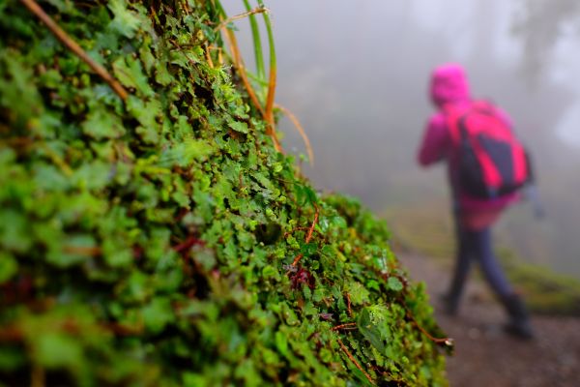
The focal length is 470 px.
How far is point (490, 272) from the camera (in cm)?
267.3
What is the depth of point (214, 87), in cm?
103.5
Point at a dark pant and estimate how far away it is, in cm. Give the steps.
Location: (482, 257)
Edges: (458, 222), (500, 298)
Apparent span = √((500 - 458)² + (298 - 222)²) = 87 px
True span ≈ 50.4 cm
Distance from the camera = focal length · true span / apparent span = 470 · 50.4 / 87 = 272.3 cm
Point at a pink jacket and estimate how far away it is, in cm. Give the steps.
Location: (441, 135)
Edges: (437, 68), (472, 211)
Apparent span = √((472 - 437)² + (211 - 68)²) = 147 px
True span ≈ 87.3 cm
Distance from the camera = focal length · true span / apparent span = 470 · 87.3 / 147 = 279.1 cm
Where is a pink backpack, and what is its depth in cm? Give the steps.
Location: (486, 152)
Edges: (464, 108), (507, 193)
Apparent span = √((507 - 464)² + (193 - 108)²) = 95 px
True span ≈ 51.5 cm
Distance from the camera = focal length · true span / apparent span = 470 · 51.5 / 95 = 254.8 cm
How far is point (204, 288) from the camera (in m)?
0.881
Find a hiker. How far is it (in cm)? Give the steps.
Location: (474, 190)
Edges: (450, 64), (510, 333)
Apparent span = √((510 - 450)² + (333 - 64)²) = 276 px
True span ≈ 158.5 cm
Distance from the camera = focal length · true span / apparent span = 470 · 158.5 / 276 = 269.9 cm
